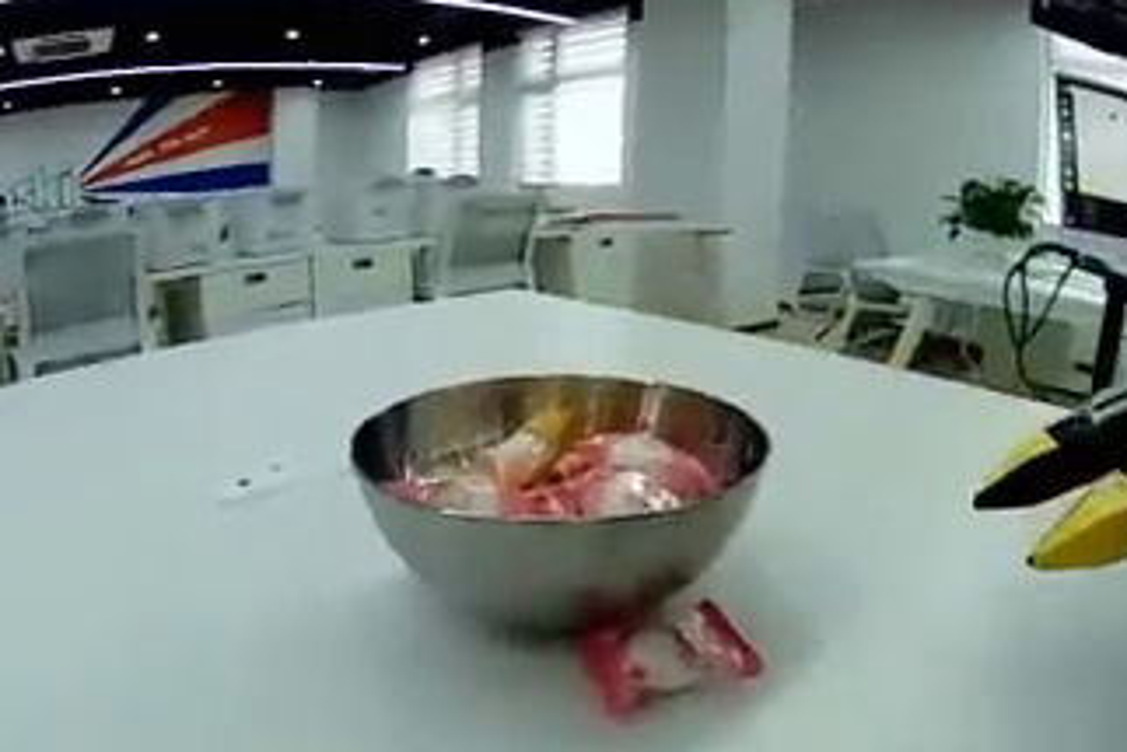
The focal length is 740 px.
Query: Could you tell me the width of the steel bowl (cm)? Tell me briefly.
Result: The steel bowl has a width of 15.8 cm.
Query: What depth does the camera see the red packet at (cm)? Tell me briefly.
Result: The depth of the red packet is 29.9 cm.
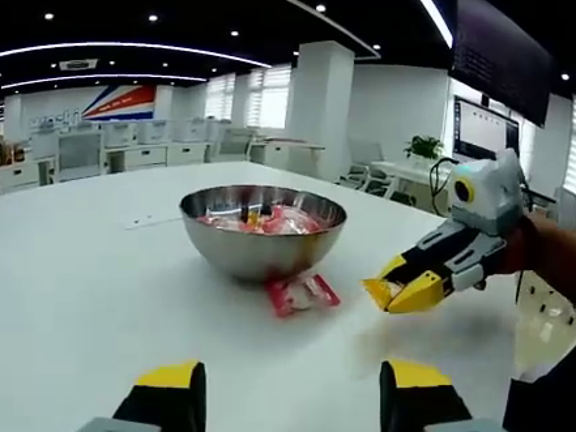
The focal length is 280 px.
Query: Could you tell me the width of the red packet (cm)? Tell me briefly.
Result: The red packet has a width of 3.8 cm.
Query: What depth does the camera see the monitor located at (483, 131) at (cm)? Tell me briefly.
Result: The depth of the monitor located at (483, 131) is 78.8 cm.
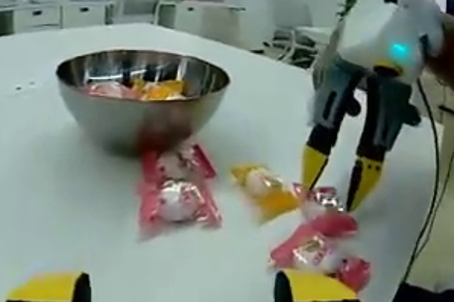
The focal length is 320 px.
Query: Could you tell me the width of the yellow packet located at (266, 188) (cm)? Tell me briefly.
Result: The yellow packet located at (266, 188) has a width of 3.6 cm.
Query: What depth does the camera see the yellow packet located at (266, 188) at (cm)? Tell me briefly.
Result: The depth of the yellow packet located at (266, 188) is 29.7 cm.
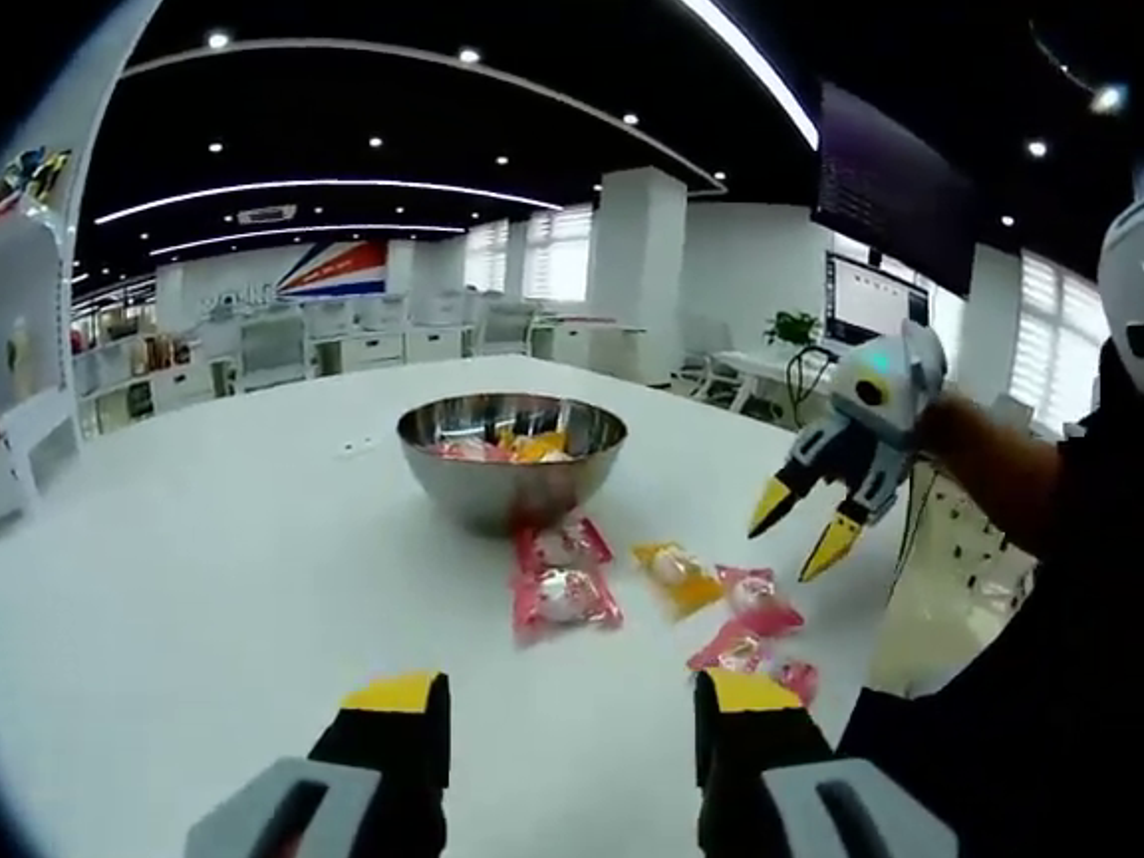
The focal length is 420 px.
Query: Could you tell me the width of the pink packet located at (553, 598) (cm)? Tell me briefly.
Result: The pink packet located at (553, 598) has a width of 4.1 cm.
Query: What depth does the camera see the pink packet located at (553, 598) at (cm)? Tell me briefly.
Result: The depth of the pink packet located at (553, 598) is 25.9 cm.
